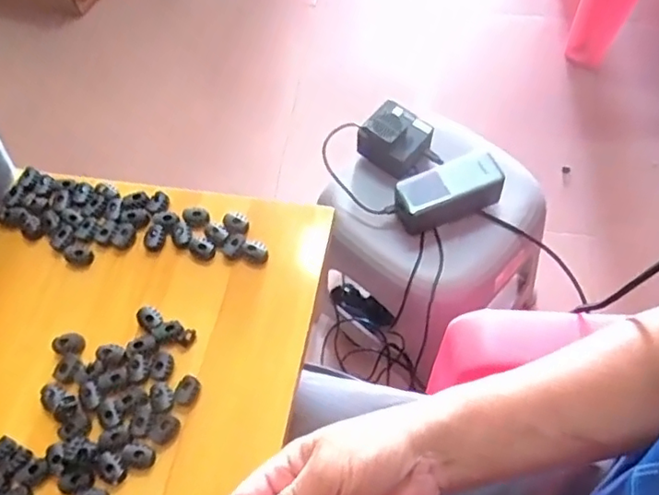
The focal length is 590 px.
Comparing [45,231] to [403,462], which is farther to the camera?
[45,231]

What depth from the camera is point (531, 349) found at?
1.458 ft

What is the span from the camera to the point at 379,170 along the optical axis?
79.2 cm

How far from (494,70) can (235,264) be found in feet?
4.104

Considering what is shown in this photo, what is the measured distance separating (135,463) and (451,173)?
0.481 meters

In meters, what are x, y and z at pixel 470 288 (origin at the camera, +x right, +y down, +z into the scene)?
(0.182, 0.054, 0.745)

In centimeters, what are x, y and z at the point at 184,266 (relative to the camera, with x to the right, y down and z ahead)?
(-12.2, 1.7, 50.7)

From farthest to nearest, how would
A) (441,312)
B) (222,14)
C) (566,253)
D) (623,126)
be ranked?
1. (623,126)
2. (222,14)
3. (566,253)
4. (441,312)

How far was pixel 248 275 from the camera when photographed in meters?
0.497

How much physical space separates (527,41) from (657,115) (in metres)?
0.349

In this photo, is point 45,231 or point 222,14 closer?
point 45,231

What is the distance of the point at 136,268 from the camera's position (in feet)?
1.662

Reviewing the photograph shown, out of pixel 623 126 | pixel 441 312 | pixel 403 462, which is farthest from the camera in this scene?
pixel 623 126

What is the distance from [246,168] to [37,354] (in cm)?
101.8

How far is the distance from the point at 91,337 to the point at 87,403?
2.20 inches

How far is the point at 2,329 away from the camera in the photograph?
482mm

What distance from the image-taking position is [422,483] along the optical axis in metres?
0.327

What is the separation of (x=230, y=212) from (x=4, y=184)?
202 mm

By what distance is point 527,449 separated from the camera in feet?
1.128

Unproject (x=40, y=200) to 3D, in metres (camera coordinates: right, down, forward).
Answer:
(-0.254, -0.040, 0.540)

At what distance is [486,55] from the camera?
5.103 ft

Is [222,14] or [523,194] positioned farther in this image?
[222,14]

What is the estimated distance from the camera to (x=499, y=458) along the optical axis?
33.9cm
